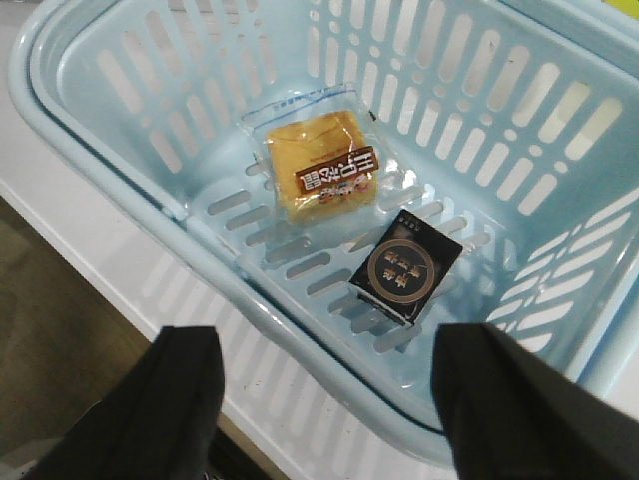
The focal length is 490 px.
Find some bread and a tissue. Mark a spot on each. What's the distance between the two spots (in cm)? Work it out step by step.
Bread: pixel (319, 168), depth ~ 36.9 cm
Tissue: pixel (406, 271), depth ~ 35.9 cm
Offset across the image ~ 9.9 cm
Depth offset = 36.9 - 35.9 = 1.0 cm
Distance = sqrt(offset across the image**2 + depth offset**2) = sqrt(9.9**2 + 1.0**2) = 10.0 cm
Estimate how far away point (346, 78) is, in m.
0.408
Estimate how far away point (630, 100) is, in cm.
25.9
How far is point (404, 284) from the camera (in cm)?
35.5
